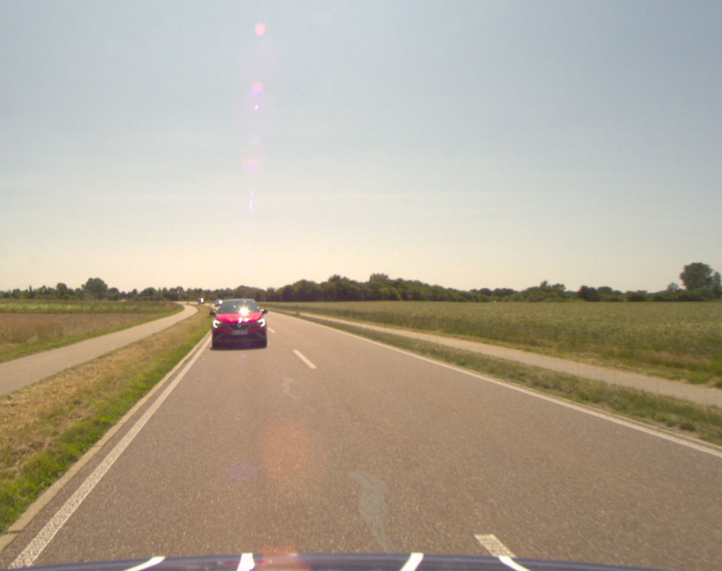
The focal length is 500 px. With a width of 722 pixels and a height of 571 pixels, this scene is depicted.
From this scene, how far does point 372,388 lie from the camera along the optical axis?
364 inches

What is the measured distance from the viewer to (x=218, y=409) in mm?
7367

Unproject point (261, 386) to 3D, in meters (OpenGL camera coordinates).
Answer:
(-1.95, -1.92, -9.33)

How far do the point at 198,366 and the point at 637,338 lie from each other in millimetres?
15089

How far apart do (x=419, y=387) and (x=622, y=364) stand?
10270 mm

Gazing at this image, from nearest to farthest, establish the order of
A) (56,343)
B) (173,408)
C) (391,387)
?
(173,408)
(391,387)
(56,343)

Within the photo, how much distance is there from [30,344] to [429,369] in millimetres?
16287

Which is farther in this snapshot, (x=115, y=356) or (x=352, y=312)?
(x=352, y=312)

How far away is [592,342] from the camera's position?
20.7 metres

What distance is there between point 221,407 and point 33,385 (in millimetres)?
6583

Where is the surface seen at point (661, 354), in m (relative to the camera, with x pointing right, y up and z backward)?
(9.01, -2.19, -18.31)

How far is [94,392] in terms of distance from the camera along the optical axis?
7.97 metres

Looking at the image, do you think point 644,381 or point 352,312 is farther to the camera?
point 352,312

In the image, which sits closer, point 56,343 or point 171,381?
point 171,381

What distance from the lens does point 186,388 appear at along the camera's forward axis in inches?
354

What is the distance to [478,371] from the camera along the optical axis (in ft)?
37.7

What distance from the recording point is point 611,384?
45.2 ft

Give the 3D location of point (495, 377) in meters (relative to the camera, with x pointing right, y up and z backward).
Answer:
(2.45, -1.81, -10.61)

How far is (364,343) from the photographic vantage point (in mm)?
17825

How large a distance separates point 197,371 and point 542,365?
10861 millimetres

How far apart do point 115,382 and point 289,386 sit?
3.41 metres

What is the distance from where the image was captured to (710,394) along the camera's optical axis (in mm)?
13113

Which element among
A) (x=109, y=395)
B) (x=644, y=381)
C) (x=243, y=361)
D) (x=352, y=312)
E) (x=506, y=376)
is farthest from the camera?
(x=352, y=312)
